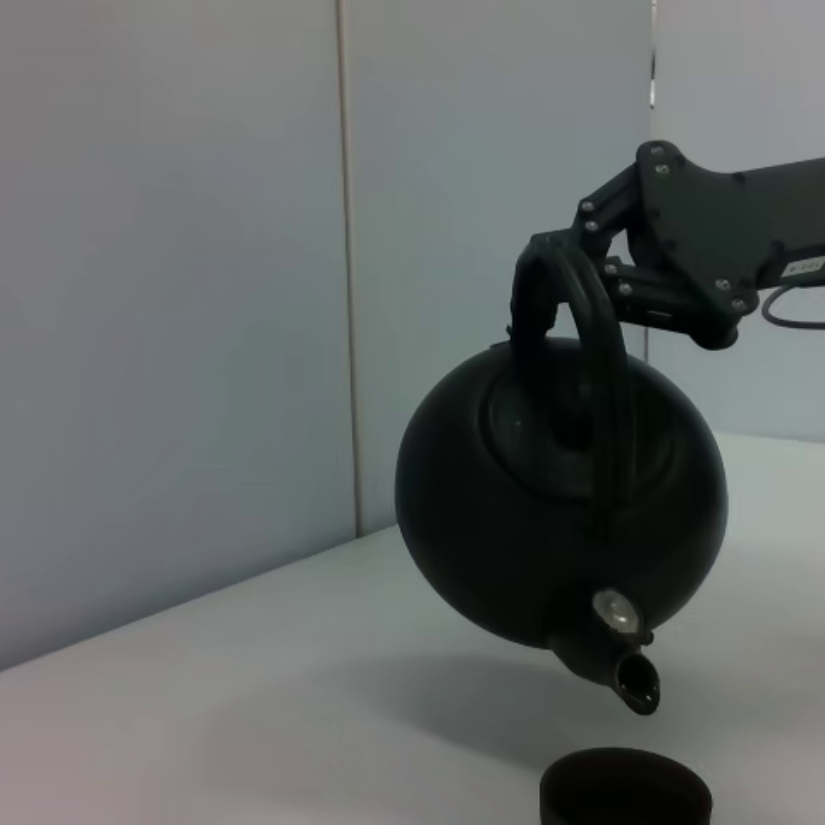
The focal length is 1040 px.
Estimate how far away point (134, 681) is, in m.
0.47
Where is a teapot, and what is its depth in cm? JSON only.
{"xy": [550, 516], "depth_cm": 34.5}
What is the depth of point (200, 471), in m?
0.56
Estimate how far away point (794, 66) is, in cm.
81.5
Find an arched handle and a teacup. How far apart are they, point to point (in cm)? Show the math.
Arched handle: at (598, 351), depth ~ 33.1 cm
Teacup: at (624, 793), depth ~ 33.8 cm
Offset across the image ~ 14.2 cm
Depth offset = 33.8 - 33.1 = 0.7 cm
Distance = sqrt(offset across the image**2 + depth offset**2) = sqrt(14.2**2 + 0.7**2) = 14.2 cm
